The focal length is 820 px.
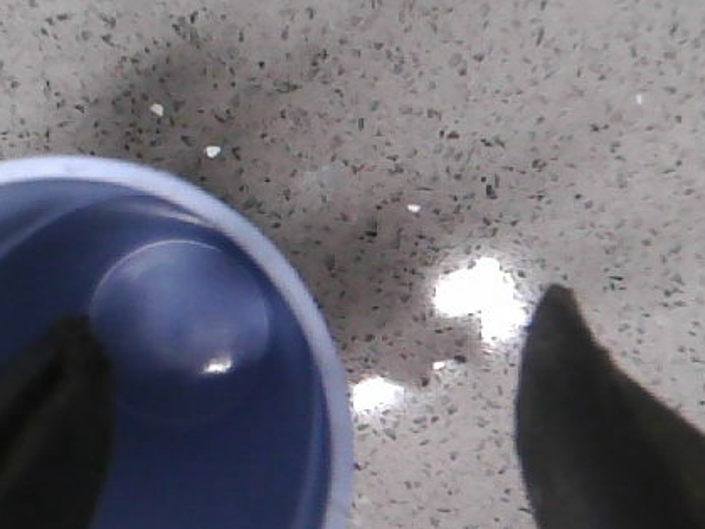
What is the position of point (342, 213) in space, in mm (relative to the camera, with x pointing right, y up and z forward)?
(-3, 13, 213)

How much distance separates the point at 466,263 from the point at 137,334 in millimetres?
87

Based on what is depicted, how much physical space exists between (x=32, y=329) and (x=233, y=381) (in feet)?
0.186

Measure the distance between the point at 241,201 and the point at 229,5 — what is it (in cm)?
5.1

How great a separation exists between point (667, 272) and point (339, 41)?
10.4cm

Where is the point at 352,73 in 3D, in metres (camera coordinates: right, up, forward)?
(0.000, 0.050, 0.211)

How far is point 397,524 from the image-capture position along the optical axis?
0.219 m

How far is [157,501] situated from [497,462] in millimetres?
89

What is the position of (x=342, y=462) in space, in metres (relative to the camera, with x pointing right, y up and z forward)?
(-0.001, -0.026, 0.110)

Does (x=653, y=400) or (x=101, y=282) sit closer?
(x=653, y=400)

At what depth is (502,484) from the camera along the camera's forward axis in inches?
8.64

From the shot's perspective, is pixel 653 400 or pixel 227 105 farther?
pixel 227 105

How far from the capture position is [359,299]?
215mm

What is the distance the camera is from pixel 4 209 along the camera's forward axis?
126 millimetres

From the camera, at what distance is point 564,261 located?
216 mm

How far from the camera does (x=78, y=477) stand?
0.101 meters

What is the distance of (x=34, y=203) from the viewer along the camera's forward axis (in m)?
0.130

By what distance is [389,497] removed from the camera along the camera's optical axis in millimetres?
219

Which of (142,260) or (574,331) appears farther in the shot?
(142,260)

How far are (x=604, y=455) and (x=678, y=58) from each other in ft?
0.502

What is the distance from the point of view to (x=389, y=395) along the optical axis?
0.217 m
